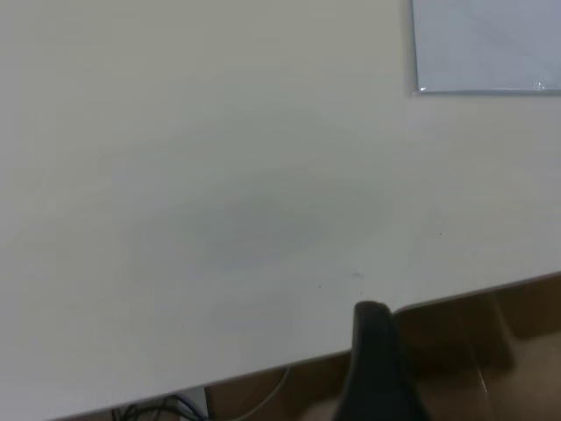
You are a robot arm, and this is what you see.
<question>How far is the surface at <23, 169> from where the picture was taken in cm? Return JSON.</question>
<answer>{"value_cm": 52}</answer>
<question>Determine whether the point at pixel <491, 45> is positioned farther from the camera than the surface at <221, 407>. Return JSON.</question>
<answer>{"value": false}</answer>
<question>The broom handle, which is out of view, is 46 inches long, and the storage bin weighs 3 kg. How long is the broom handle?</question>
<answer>The broom handle is 46 inches long.</answer>
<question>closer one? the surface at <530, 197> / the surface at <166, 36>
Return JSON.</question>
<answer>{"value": "surface at <530, 197>"}</answer>
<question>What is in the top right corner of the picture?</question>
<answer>It is a flat, pale grey piece with straight edges, partly out of view.</answer>
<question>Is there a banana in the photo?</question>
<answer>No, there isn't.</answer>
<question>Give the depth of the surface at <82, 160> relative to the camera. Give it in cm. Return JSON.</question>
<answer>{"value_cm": 53}</answer>
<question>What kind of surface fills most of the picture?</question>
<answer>A plain white tabletop</answer>
